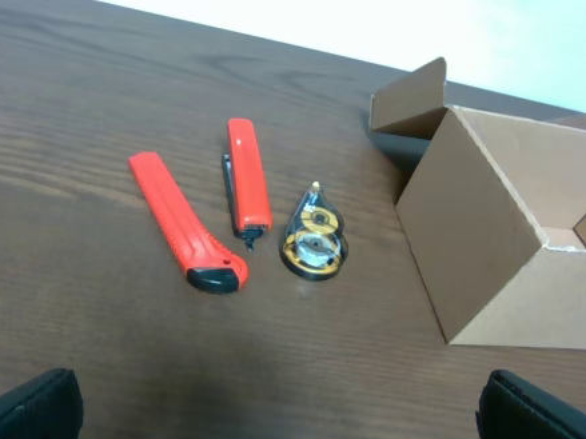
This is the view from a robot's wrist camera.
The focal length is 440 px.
Question: To get my fingers lined up with the red utility knife at (212, 266), which way and how far do I move sideways?
1) left by 1.5 in
2) right by 1.5 in
Answer: 1

